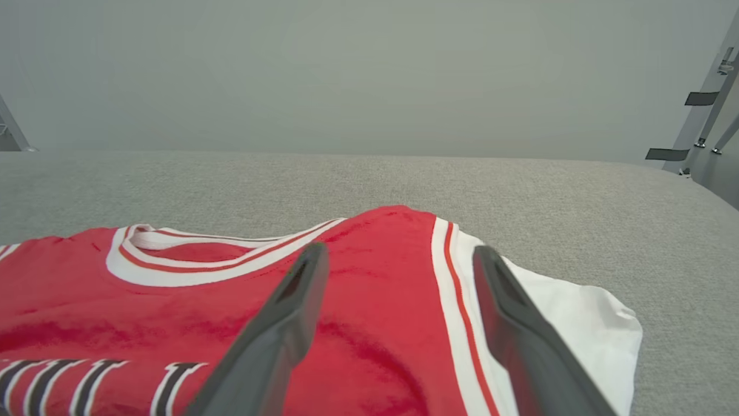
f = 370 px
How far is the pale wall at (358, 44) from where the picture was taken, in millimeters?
approx. 530 mm
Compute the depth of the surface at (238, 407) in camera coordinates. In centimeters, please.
approx. 6.1 cm
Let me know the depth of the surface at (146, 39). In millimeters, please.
approx. 566 mm
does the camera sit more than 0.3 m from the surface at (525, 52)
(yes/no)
yes
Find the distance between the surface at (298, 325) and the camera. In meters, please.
approx. 0.081 m
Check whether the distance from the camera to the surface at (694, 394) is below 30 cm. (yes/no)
yes
